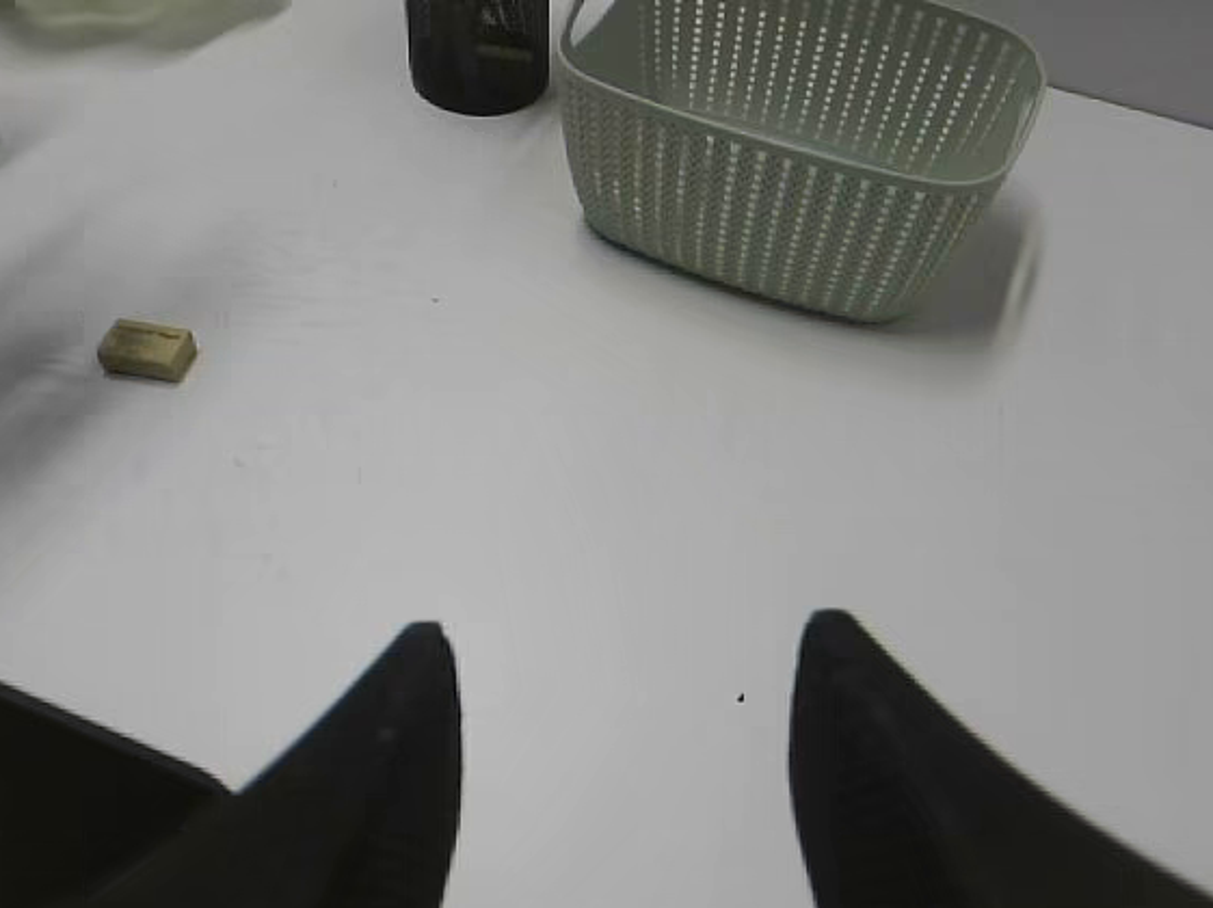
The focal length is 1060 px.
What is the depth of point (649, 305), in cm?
49.6
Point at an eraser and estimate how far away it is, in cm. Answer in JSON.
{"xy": [148, 349], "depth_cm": 44.0}
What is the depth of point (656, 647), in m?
0.38
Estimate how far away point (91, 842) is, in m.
0.34
